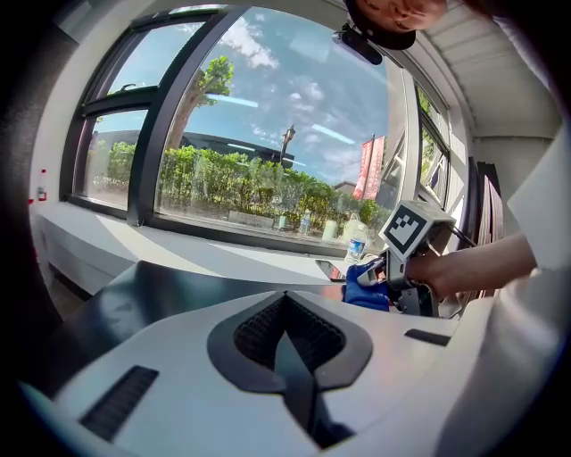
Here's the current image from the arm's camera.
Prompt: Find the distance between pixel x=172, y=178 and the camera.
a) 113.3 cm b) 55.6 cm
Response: b)

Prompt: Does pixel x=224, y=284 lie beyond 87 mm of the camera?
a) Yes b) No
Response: a)

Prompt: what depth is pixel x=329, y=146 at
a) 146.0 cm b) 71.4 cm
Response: b)

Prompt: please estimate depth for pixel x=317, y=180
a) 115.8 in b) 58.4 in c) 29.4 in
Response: c)

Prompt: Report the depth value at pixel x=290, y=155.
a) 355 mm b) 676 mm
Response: b)

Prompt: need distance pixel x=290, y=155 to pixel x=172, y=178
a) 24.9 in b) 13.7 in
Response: a)

